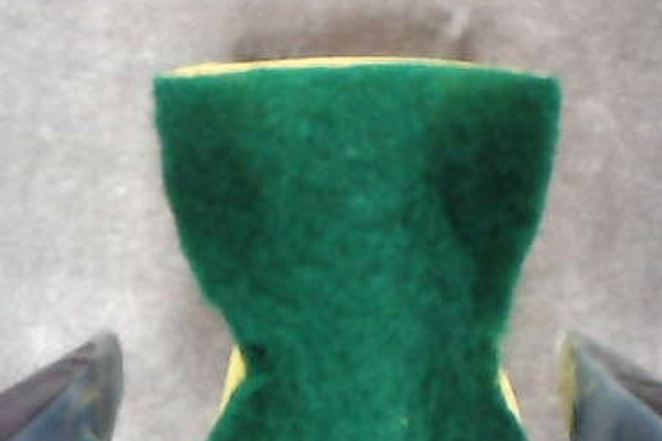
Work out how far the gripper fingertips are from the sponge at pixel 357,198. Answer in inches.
1.1 inches
